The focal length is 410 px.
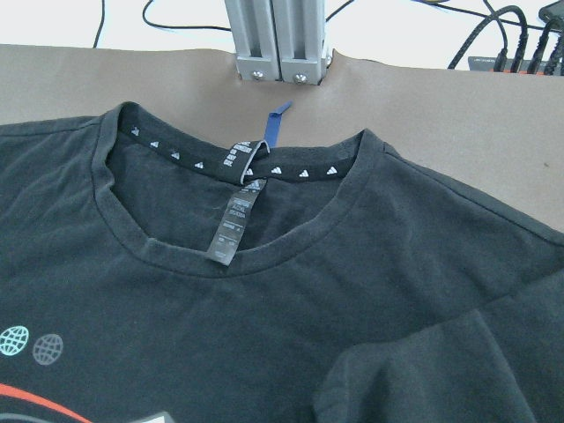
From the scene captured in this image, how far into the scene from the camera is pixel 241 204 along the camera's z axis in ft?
0.851

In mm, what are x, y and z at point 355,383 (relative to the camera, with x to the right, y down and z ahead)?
(36, 87, 204)

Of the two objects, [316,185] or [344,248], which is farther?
[316,185]

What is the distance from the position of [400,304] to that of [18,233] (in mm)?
252

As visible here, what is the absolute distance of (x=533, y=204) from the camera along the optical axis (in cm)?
25.3

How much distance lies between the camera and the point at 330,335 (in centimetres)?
22.6

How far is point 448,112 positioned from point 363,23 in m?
0.251

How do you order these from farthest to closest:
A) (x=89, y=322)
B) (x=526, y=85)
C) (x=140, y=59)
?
1. (x=140, y=59)
2. (x=526, y=85)
3. (x=89, y=322)

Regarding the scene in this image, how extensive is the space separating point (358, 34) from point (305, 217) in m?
0.312

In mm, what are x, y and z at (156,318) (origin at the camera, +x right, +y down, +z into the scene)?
(-75, 64, 240)

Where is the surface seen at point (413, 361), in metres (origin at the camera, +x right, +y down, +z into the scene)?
(0.068, 0.079, 0.213)

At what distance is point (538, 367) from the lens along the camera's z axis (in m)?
0.205

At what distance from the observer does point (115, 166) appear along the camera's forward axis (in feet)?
0.959

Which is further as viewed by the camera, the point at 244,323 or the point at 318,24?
the point at 318,24

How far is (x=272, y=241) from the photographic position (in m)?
0.251

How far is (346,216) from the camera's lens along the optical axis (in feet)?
0.840

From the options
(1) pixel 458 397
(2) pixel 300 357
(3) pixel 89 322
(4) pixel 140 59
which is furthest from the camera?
(4) pixel 140 59

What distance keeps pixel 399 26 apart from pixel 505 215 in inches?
12.56

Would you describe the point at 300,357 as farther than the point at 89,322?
No

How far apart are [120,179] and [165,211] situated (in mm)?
45

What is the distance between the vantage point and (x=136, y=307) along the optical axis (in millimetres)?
244

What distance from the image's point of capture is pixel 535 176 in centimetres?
26.2

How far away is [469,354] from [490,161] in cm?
13.0
